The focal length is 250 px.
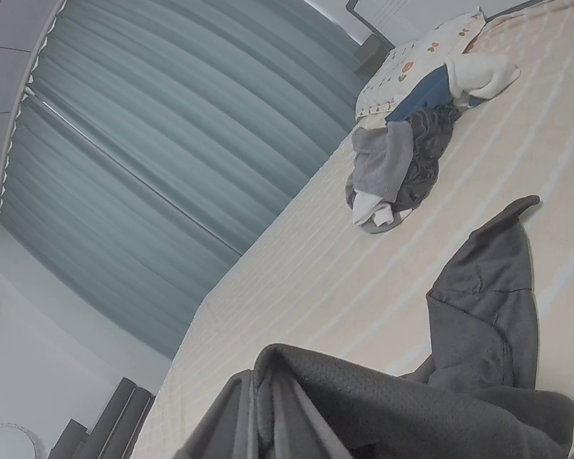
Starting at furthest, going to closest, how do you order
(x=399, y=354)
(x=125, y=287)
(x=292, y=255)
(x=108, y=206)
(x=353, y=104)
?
1. (x=125, y=287)
2. (x=108, y=206)
3. (x=353, y=104)
4. (x=292, y=255)
5. (x=399, y=354)

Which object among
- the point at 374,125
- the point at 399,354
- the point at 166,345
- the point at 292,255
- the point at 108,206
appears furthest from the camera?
the point at 166,345

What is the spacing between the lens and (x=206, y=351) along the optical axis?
84.0cm

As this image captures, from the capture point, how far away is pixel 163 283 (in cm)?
202.9

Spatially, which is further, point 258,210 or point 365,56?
point 258,210

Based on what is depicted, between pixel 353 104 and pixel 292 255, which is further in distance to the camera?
pixel 353 104

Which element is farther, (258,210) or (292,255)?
(258,210)

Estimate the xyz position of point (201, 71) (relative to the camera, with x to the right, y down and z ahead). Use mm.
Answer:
(-547, -1075, 1445)

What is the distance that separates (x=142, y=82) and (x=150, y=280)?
165.8 cm

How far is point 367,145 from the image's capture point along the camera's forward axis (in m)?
0.494

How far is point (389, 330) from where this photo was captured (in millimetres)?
313

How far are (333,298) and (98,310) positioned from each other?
2.834 meters

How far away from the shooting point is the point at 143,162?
5.404 ft

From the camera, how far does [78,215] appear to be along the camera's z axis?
176.9cm

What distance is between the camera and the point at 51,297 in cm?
181.8

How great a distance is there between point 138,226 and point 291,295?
173.5 cm

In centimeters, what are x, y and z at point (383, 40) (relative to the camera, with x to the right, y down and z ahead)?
(55.2, -102.2, 113.7)

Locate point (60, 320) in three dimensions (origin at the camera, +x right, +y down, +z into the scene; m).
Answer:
(-2.244, 0.896, 1.751)

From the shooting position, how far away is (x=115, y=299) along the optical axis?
2102 mm

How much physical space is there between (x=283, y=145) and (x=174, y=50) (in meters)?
1.020

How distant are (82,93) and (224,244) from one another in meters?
1.697

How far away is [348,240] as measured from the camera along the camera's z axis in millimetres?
576

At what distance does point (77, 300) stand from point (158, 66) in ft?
8.063
